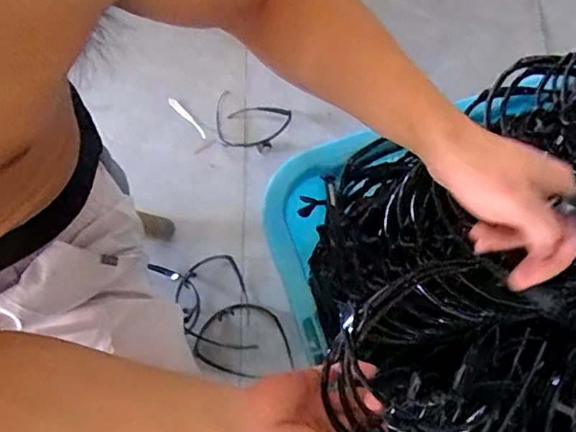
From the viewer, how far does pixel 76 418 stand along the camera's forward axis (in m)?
0.344

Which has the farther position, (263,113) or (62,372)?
(263,113)

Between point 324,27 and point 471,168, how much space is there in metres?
0.157

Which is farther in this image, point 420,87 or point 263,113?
point 263,113

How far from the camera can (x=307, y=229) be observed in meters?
0.670

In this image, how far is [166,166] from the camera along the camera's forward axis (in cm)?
103.5

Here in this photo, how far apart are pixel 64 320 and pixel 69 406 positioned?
127 mm

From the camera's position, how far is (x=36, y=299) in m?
0.439

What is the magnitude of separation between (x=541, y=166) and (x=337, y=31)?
7.09 inches

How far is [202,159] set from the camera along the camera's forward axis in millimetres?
1026

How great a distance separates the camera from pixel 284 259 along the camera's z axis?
0.595m

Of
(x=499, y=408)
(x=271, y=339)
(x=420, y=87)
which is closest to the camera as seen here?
(x=420, y=87)

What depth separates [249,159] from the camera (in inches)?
39.92

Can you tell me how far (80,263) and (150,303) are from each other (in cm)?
8.1

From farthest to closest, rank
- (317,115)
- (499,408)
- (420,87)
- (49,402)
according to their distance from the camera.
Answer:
(317,115), (499,408), (420,87), (49,402)

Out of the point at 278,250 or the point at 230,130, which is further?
the point at 230,130

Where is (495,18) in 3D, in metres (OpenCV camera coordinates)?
(0.440, -0.420, 1.110)

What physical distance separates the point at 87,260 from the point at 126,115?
66.5 cm

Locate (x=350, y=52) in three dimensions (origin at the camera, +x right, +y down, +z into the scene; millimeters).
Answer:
(49, -128, 409)

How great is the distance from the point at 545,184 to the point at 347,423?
0.251 m

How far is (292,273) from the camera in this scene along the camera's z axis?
0.586 metres

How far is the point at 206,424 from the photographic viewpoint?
0.384 m

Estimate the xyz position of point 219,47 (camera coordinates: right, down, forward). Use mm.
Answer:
(-138, -339, 1047)
